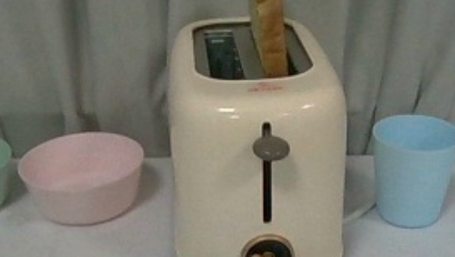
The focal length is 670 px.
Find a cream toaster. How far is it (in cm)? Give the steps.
Location: (259, 141)
Opposite edges: (172, 149), (344, 149)
Apparent span = 344 - 172 = 172 px
Physical span ≈ 12.5 cm
Distance = focal length · physical span / apparent span = 670 · 12.5 / 172 = 48.7 cm
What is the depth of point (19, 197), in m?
0.666
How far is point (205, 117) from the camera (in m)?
0.460
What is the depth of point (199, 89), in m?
0.477
